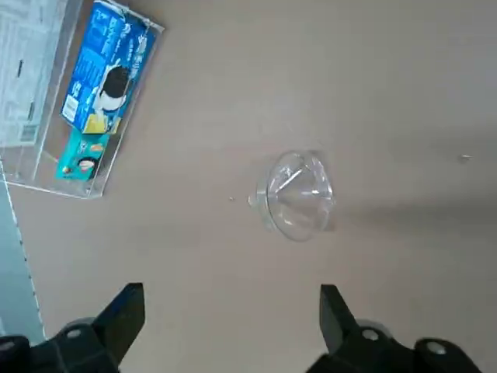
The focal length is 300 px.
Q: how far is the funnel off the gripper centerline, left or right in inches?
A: right by 2.6 inches
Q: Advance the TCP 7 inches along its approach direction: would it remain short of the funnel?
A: yep
